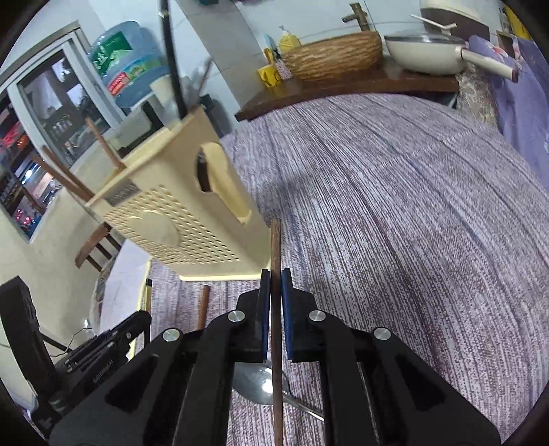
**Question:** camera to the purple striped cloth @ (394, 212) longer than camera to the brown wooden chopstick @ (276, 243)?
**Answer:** yes

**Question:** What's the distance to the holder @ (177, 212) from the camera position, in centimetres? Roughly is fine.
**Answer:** 13

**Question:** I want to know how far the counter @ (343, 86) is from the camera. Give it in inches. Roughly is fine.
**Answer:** 20

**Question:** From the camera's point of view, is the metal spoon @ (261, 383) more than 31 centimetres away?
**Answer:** no

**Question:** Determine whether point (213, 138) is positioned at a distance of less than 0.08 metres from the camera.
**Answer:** no

